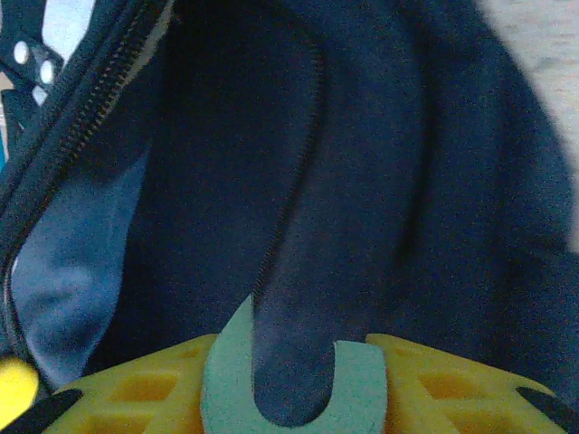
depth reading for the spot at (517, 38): 142 mm
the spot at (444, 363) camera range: 72 mm
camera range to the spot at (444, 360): 73 mm
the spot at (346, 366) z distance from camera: 72 mm
